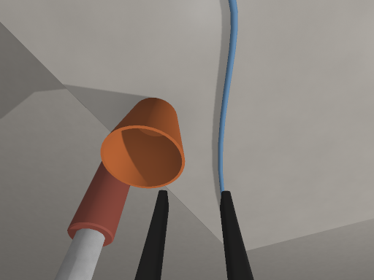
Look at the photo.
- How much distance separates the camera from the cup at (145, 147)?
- Roughly 28.0 centimetres.
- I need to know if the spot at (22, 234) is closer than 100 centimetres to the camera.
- No.
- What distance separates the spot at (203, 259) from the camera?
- 246.1 centimetres from the camera.
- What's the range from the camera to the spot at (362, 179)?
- Roughly 34.1 centimetres from the viewpoint.
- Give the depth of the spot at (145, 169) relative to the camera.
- The depth is 25.7 centimetres.
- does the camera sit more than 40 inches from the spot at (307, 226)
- No.
